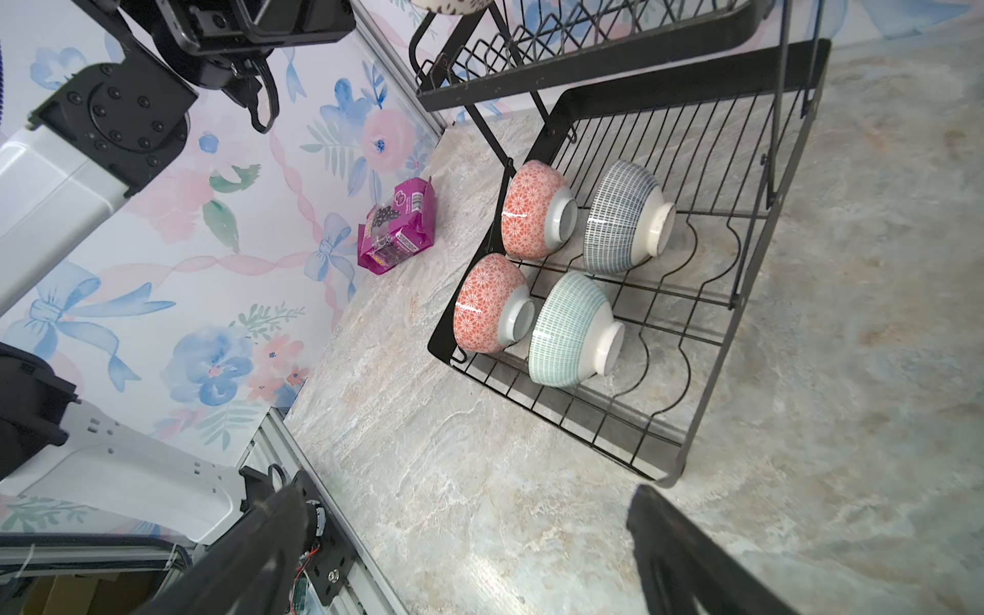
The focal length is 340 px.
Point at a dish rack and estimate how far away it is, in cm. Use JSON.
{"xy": [684, 120], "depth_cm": 43.5}
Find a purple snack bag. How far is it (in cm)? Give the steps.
Pixel: (397, 229)
Edges: (357, 248), (435, 203)
Span in the image = √((435 - 357)² + (248 - 203)²) = 90 px
Real span ≈ 17.2 cm
Distance from the camera = focal length × real span / span in the image = 340 × 17.2 / 90 = 65.0 cm
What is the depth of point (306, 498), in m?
0.541
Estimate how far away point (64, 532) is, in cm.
53.0
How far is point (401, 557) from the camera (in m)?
0.419
